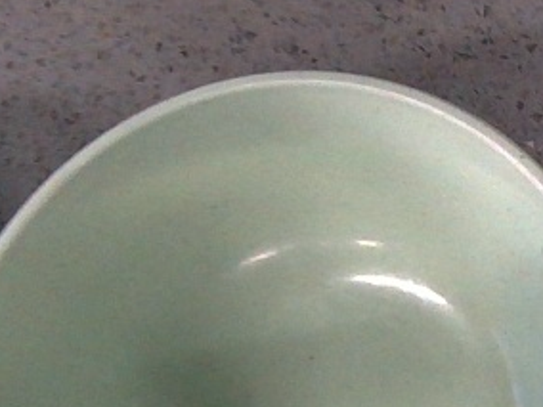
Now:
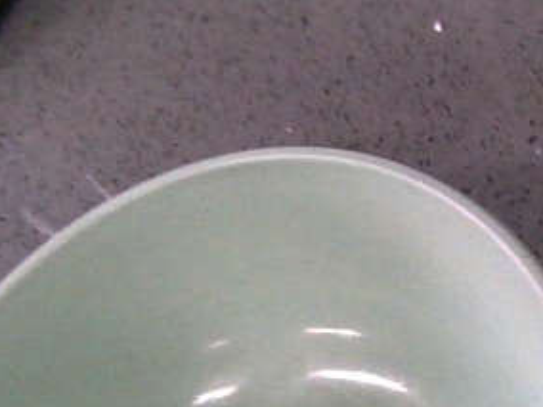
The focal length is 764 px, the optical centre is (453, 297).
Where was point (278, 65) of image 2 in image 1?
out of view
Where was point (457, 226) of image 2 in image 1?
moved
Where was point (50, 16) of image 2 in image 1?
out of view
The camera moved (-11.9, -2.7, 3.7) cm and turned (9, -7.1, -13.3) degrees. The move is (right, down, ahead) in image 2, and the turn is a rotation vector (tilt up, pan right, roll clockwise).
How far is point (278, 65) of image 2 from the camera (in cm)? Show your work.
Match in image 1: out of view, so can't triangulate
Depth ≈ 24.1 cm
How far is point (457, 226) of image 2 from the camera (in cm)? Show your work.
Match in image 1: it moved, so can't triangulate
Depth ≈ 11.7 cm
